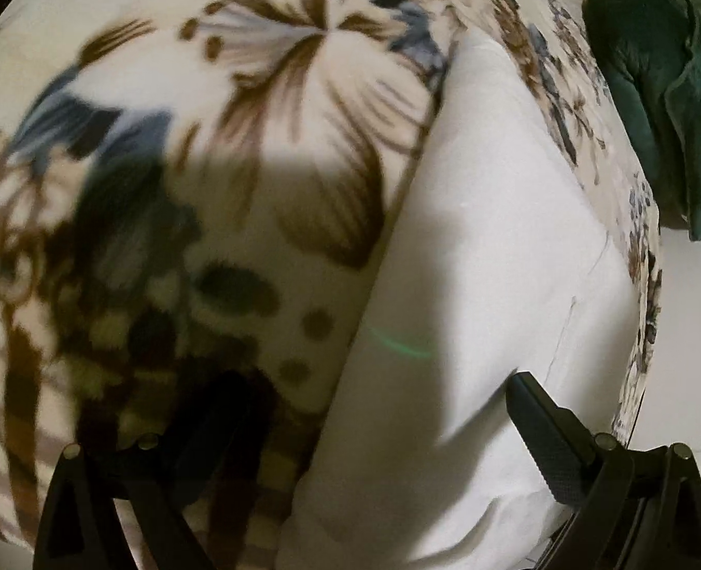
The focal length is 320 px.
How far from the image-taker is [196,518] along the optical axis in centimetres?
8.6

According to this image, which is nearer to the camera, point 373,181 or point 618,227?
point 373,181

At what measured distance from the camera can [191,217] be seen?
8.7 cm

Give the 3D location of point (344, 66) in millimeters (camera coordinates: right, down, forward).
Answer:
(-4, -89, 108)

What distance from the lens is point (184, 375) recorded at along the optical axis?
0.09m

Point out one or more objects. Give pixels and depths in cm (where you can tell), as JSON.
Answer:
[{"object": "floral blanket", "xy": [227, 100], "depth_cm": 8.8}, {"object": "white pants", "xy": [481, 250], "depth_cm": 10.6}, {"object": "dark green cushion", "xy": [668, 100]}]

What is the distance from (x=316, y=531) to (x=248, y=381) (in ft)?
0.22

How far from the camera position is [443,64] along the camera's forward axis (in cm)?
13.6

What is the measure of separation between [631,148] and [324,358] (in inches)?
24.99

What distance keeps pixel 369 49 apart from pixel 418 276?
0.10 m

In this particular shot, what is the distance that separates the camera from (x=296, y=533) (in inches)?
3.83

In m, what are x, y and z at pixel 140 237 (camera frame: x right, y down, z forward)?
(-0.063, -0.014, 0.080)

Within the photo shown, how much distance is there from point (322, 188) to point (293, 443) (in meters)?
0.09

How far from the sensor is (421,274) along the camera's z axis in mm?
103

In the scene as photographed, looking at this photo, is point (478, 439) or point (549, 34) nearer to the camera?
point (478, 439)

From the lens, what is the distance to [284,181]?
10.1 centimetres

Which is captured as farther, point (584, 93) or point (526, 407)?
point (584, 93)

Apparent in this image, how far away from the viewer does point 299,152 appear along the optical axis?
0.335ft
